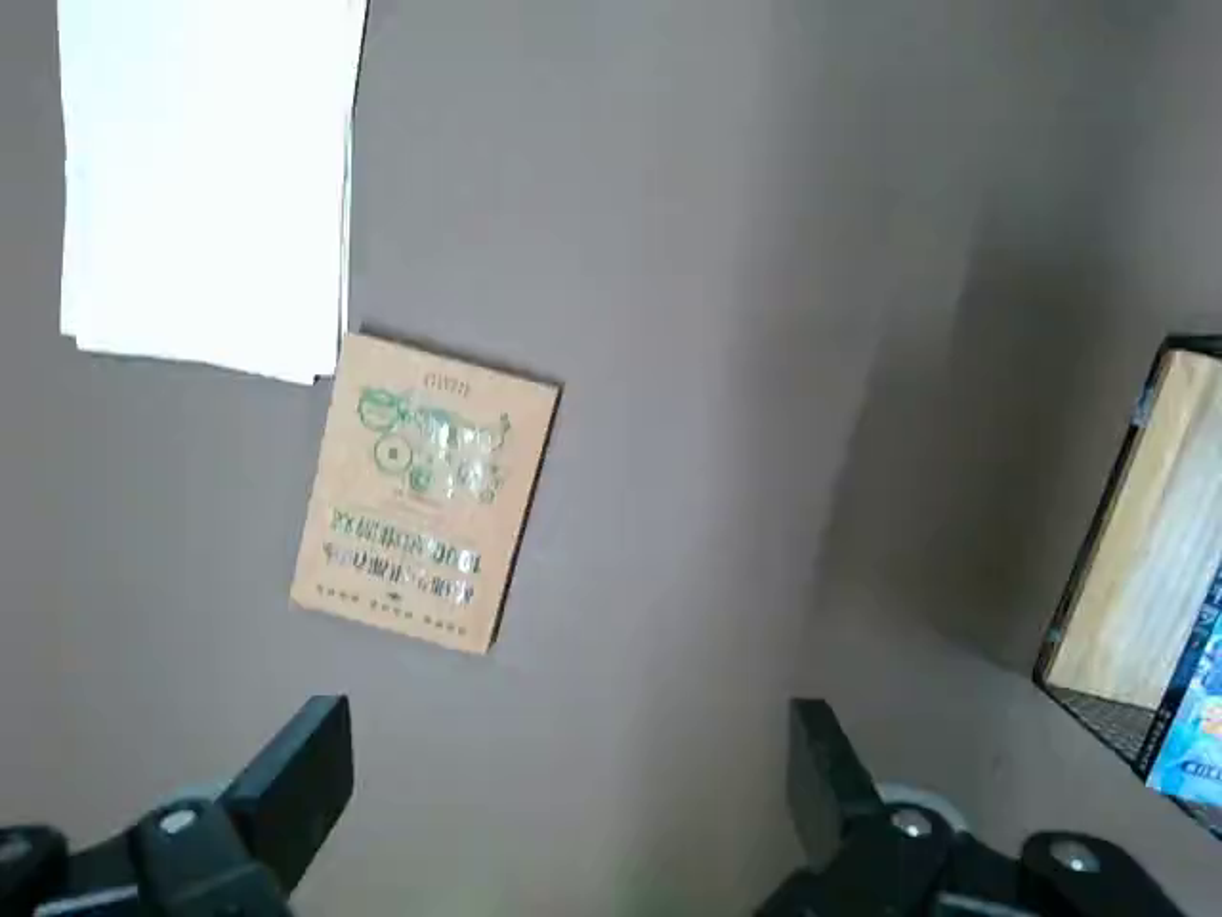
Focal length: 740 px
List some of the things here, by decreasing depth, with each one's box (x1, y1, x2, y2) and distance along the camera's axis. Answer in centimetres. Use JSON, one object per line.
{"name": "brown cardboard box", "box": [290, 334, 559, 653], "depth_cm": 59.0}
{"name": "wooden block", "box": [1046, 352, 1222, 709], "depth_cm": 58.6}
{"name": "white paper stack", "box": [57, 0, 367, 384], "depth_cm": 56.4}

